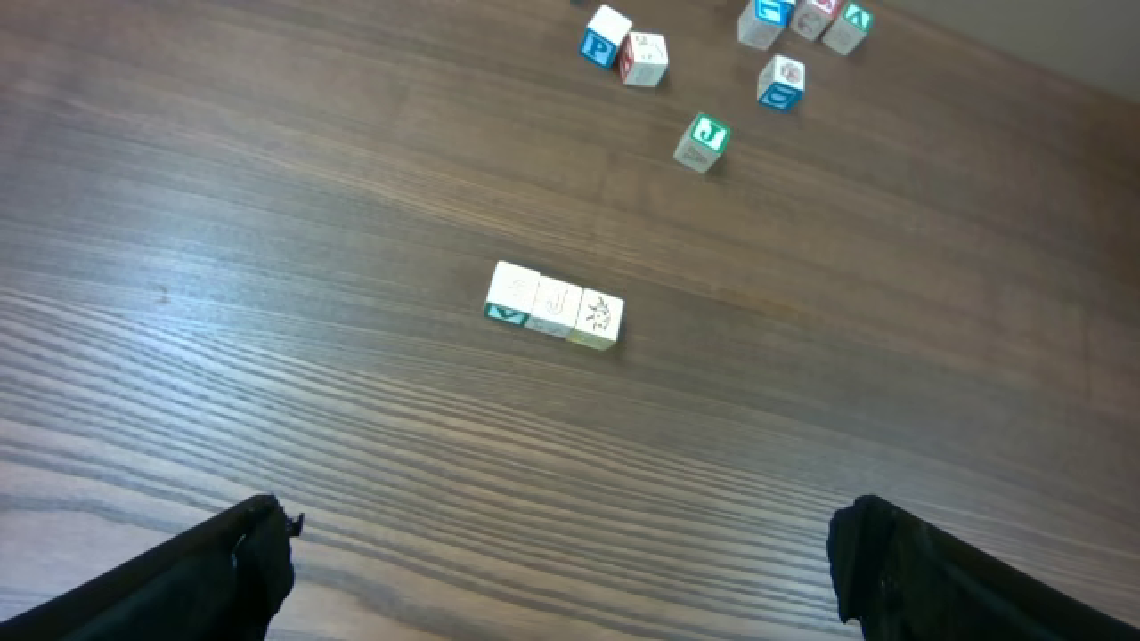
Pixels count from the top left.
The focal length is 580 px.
### Given that the bird-marked cube at pixel (781, 82) won't move, must the green-faced cube at pixel (512, 291) go left or right to reach it?
Options: left | right
right

### width of the green-faced cube at pixel (512, 291) less than 6 cm?
Options: Yes | No
Yes

### Regarding the picture, is the green-faced cube at pixel (512, 291) down or up from the bird-marked cube at pixel (781, 82)?
Options: down | up
down

### From this view, does the bird-marked cube at pixel (781, 82) appear wider than 5.9 cm?
Options: Yes | No
No

